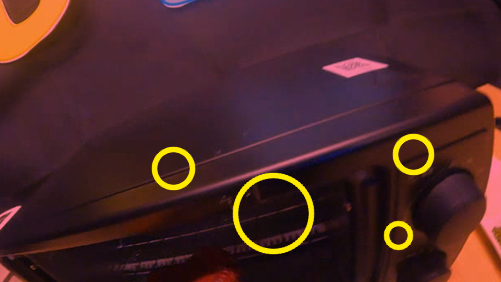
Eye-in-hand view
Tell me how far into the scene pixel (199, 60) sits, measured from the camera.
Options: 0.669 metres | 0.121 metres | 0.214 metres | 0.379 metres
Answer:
0.379 metres
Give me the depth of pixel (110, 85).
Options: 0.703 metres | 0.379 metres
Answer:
0.379 metres
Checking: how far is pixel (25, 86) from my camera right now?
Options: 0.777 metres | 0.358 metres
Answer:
0.358 metres
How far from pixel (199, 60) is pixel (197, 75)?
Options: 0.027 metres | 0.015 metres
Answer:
0.027 metres
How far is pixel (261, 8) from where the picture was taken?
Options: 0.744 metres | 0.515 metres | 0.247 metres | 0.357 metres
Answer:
0.357 metres
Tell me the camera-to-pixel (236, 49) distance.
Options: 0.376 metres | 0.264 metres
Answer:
0.376 metres
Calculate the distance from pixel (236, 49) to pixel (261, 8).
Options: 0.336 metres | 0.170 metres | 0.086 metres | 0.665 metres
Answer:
0.086 metres
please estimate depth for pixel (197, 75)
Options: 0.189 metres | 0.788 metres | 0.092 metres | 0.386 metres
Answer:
0.386 metres
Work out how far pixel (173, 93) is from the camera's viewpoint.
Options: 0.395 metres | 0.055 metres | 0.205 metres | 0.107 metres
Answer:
0.395 metres
